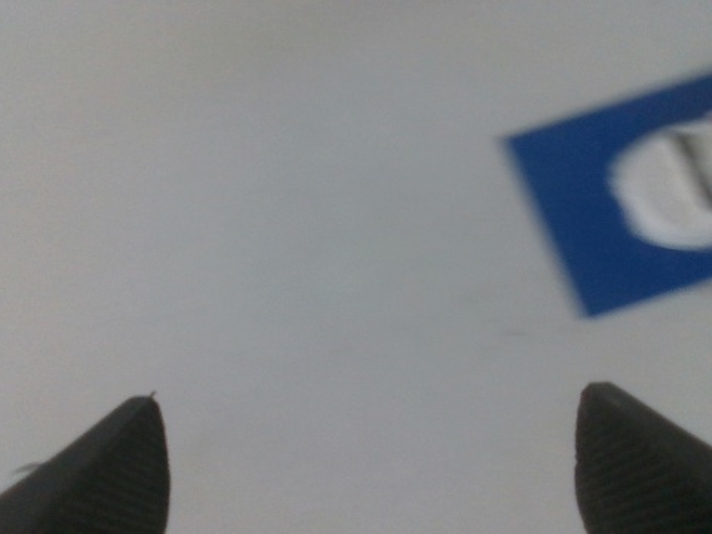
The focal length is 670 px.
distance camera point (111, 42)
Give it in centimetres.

38.0 centimetres

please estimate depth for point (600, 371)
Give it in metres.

0.303 metres

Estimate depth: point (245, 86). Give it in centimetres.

36.4 centimetres

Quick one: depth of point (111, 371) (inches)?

12.9 inches

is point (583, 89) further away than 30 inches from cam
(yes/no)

no

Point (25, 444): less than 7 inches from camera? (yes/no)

no

